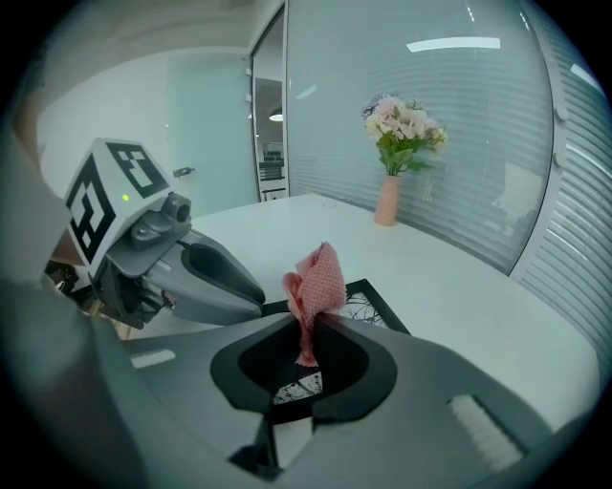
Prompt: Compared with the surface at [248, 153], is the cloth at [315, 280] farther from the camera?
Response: No.

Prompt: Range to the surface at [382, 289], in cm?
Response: ~18.0 cm.

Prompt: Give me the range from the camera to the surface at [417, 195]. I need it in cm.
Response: ~33.5 cm.

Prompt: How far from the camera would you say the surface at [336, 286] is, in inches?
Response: ~4.1 in.

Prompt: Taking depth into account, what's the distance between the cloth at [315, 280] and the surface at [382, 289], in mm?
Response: ~128 mm.

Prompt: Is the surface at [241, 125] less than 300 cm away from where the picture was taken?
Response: Yes.

